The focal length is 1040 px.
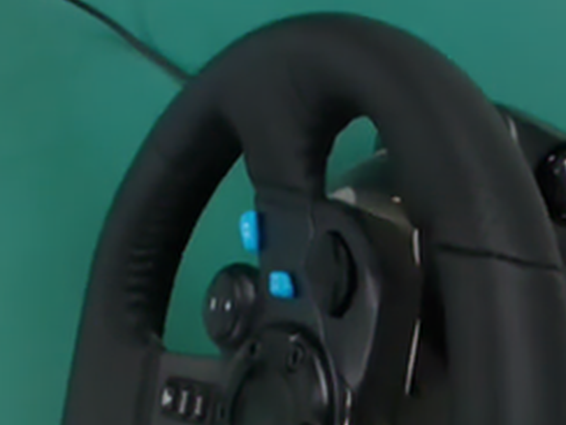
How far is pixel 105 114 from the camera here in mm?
557

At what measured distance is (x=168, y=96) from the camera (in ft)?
1.809

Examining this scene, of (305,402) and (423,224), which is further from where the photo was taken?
(305,402)

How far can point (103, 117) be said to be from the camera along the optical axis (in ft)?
1.829

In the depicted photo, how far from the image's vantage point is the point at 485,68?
519 millimetres

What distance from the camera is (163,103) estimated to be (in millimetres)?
552

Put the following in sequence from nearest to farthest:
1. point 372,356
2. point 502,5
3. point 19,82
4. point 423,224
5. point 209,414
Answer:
point 423,224
point 372,356
point 209,414
point 502,5
point 19,82

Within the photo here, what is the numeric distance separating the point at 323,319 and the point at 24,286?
0.261 metres

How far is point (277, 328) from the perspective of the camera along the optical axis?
1.171 feet

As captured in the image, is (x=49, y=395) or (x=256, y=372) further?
(x=49, y=395)

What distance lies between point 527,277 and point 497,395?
0.030m

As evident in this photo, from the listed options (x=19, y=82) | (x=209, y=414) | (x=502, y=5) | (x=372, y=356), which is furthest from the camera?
(x=19, y=82)

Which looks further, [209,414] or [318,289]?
[209,414]

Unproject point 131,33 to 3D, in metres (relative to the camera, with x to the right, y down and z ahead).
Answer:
(-0.074, -0.089, 0.557)

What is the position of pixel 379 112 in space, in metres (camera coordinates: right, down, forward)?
(0.027, -0.029, 0.300)

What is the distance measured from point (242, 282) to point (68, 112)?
21.5cm

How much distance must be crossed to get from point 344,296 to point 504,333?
0.088 meters

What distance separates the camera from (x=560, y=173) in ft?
1.142

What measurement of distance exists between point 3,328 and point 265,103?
25.7 cm

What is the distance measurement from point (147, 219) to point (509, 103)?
0.638 ft

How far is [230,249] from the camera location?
1.762ft

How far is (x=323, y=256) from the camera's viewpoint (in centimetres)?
33.6

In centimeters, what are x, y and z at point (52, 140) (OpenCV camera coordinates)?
(-11.4, -3.5, 56.2)
